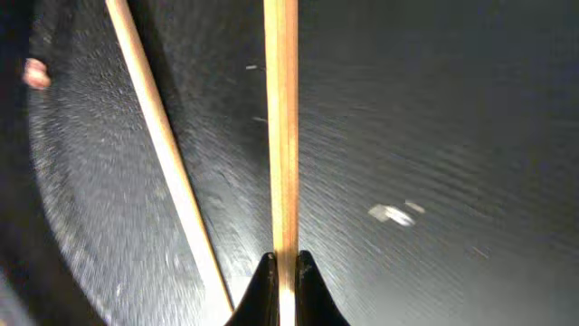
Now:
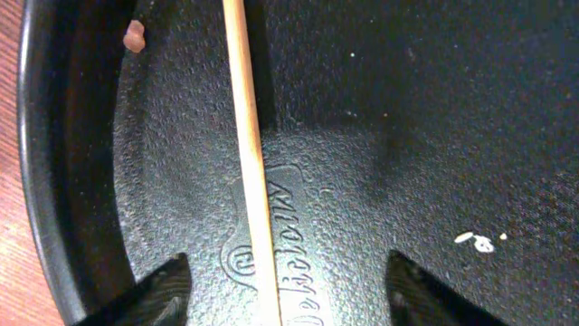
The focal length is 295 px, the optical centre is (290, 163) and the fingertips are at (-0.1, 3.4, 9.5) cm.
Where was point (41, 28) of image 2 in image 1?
out of view
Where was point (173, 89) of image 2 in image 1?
[87, 118]
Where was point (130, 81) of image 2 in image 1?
[42, 116]
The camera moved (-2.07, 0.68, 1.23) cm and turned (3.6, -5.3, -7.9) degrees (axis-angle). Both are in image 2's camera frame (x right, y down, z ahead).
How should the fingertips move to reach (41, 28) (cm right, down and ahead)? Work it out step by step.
Same point in image 1: out of view, so can't triangulate
Estimated depth ≈ 8.2 cm
Right of the camera = (x − centre x) × depth / focal length = (41 − 290) × 8.2 / 295 = -6.9 cm
Down from the camera = (y − centre y) × depth / focal length = (28 − 163) × 8.2 / 295 = -3.8 cm
Offset = (right, down, depth) − fingertips = (-6.9, -3.8, 8.2) − (-0.1, 3.4, 9.5) = (-6.8, -7.2, -1.3) cm
Between the fingers? no
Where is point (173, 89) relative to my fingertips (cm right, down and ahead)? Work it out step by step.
Same point in image 1: (87, 118)
Lens distortion: small
With the camera's turn undone = (87, 118) rotated by (-3.6, 5.3, 7.9) degrees = (133, 115)
Parallax in x = 133 − 173 = -40 px
Pixels from centre = 133 − 290 = -157 px
Depth = (focal length × move right − pixels from centre × move ahead) / parallax = (295 × (-2.07) − (-157) × 1.23) / (-40) = (-610.65 − (-193.11)) / (-40) = -417.54 / (-40) = 10.4 cm
Right of the camera = (x − centre x) × depth / focal length = (173 − 290) × 10.4 / 295 = -4.1 cm
Down from the camera = (y − centre y) × depth / focal length = (89 − 163) × 10.4 / 295 = -2.6 cm
Offset = (right, down, depth) − fingertips = (-4.1, -2.6, 10.4) − (-0.1, 3.4, 9.5) = (-4.0, -6.0, 0.9) cm
Between the fingers? no
